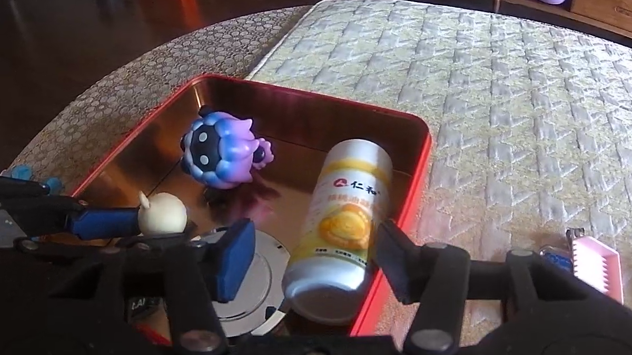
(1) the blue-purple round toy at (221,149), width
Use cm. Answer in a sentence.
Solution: The real-world width of the blue-purple round toy at (221,149) is close to 6.1cm.
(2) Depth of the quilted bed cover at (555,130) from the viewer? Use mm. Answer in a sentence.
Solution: Measured from the camera, the quilted bed cover at (555,130) is 307mm away.
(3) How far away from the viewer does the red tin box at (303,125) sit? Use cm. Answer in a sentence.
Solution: The red tin box at (303,125) appears at a camera distance of 28.3cm.
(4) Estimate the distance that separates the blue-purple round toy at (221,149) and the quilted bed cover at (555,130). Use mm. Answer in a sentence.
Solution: As the crow flies, the blue-purple round toy at (221,149) to the quilted bed cover at (555,130) is 282mm.
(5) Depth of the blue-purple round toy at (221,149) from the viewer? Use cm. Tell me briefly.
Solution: The blue-purple round toy at (221,149) sits 24.3cm from the camera.
